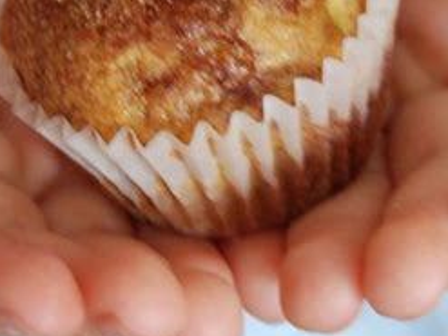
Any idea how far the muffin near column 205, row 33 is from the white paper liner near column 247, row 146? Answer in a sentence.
A string stretched from the muffin near column 205, row 33 to the white paper liner near column 247, row 146 would measure 0.017 meters.

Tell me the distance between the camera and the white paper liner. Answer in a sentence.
Measured from the camera, the white paper liner is 0.277 meters away.

